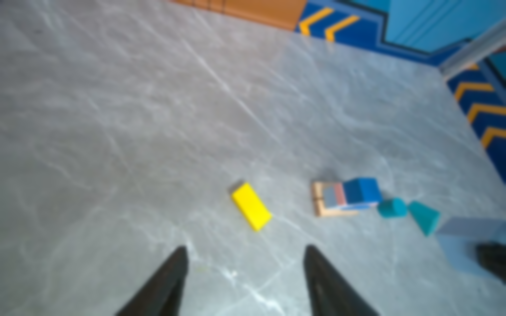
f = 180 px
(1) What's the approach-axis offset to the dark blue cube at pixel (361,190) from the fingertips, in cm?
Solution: About 12.1 centimeters
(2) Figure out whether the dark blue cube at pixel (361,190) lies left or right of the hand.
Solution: Right
